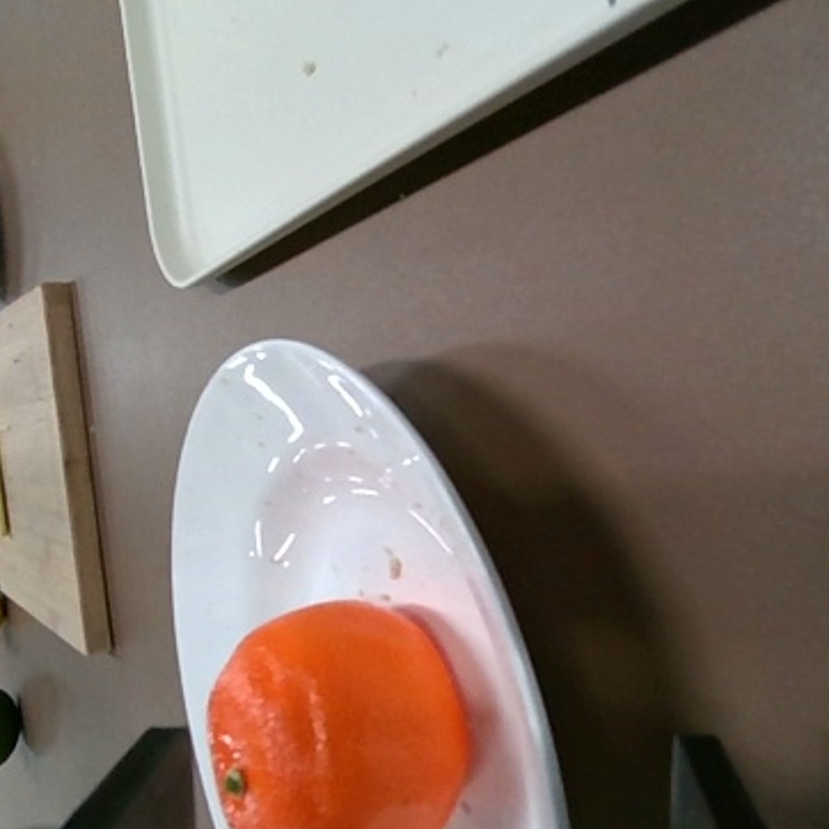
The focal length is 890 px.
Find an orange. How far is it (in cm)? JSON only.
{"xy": [337, 724], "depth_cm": 21.0}
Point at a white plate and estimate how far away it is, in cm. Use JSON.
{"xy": [312, 491], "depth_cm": 28.3}
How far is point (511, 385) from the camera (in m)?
0.221
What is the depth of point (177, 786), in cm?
14.6
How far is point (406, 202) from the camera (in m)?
0.249
